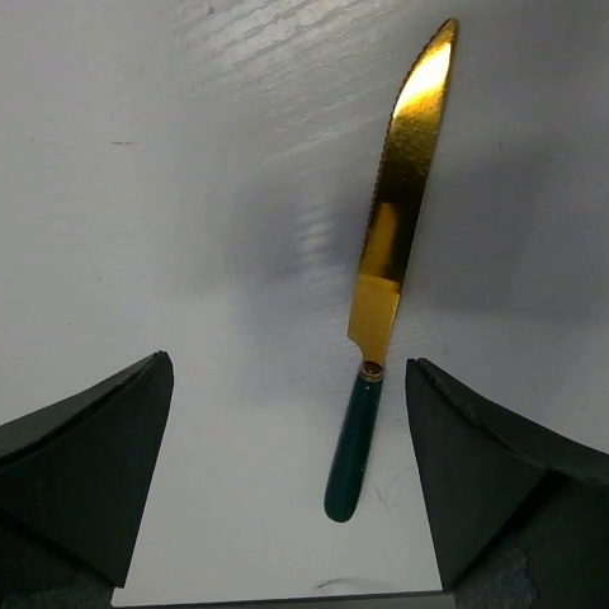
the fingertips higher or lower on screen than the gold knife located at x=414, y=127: Lower.
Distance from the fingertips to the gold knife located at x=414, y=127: 3 in.
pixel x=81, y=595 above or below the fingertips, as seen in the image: Below.
